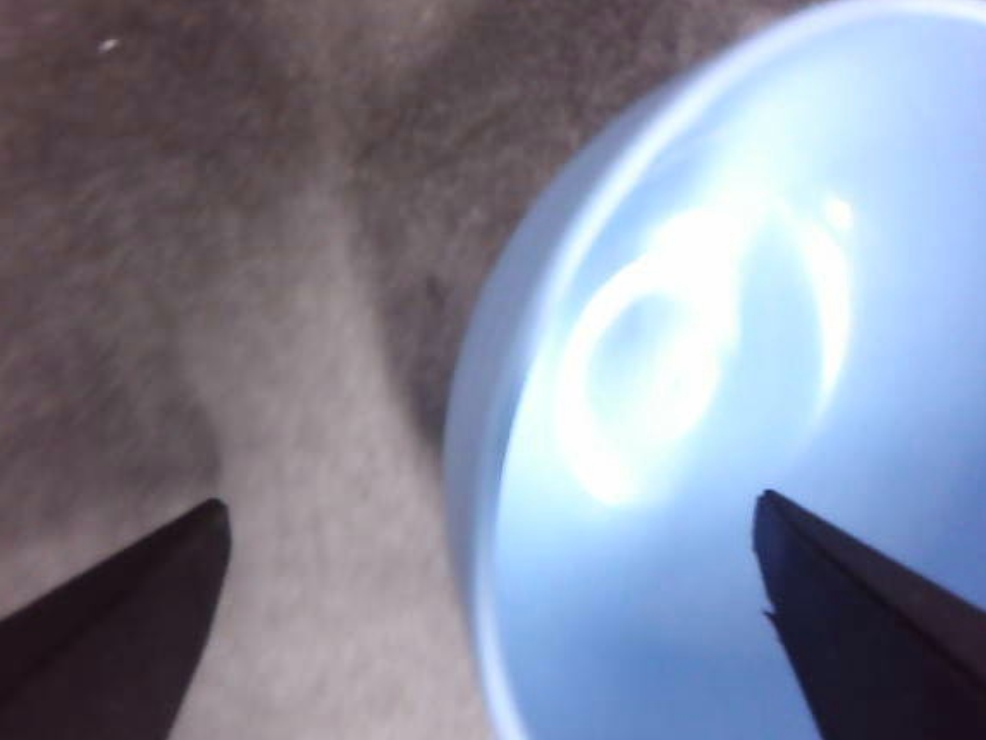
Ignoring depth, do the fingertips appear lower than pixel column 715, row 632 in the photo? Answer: No.
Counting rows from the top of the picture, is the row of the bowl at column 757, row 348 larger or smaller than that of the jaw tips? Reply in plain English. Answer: The row number is smaller for the bowl at column 757, row 348.
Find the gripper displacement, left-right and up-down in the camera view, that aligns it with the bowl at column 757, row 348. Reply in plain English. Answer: Lining up the fingers on the bowl at column 757, row 348 means moving them 54 mm right and 10 mm up.
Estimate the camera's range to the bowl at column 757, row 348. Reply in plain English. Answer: The camera sees the bowl at column 757, row 348 at a depth of 163 mm.
